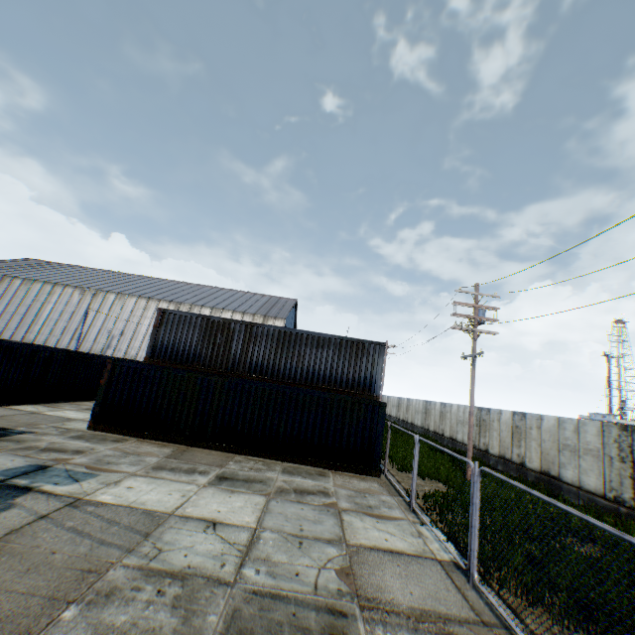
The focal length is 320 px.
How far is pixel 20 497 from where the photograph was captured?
666cm

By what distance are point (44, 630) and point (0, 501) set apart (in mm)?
4194

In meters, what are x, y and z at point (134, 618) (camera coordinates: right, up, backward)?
(-2.32, -3.82, -4.03)

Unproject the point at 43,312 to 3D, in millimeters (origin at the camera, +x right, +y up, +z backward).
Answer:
(-35859, 713, -41500)

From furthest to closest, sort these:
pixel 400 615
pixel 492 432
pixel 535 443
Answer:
1. pixel 492 432
2. pixel 535 443
3. pixel 400 615

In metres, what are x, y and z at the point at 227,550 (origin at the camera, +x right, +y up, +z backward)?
(-1.68, -4.34, -5.93)

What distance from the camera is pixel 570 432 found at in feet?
48.3

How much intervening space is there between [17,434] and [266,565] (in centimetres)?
1100

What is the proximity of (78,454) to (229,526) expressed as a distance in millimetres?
6354

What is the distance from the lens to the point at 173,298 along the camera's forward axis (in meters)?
44.5

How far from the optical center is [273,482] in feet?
33.6

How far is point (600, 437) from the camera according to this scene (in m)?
13.1

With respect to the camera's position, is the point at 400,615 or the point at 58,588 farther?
the point at 400,615

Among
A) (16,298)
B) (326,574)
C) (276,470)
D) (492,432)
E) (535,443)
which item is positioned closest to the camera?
(326,574)

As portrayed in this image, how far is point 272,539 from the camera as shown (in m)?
6.59

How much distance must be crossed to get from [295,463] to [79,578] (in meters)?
9.09

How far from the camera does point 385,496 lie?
34.9 feet

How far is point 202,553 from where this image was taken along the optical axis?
5.70 metres

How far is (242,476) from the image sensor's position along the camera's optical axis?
33.9 feet

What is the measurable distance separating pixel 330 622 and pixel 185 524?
3.64 m

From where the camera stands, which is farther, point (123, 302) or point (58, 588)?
point (123, 302)

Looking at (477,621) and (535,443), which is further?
(535,443)

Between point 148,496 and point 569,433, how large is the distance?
1733 centimetres
